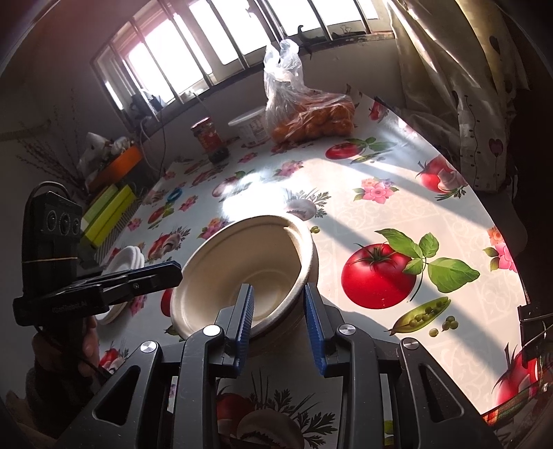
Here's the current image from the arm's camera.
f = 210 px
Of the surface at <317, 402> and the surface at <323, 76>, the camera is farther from the surface at <323, 76>.
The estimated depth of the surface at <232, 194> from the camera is 0.397 m.
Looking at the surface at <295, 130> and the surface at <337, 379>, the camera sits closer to the surface at <337, 379>.
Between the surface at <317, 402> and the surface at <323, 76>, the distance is 0.739 m.
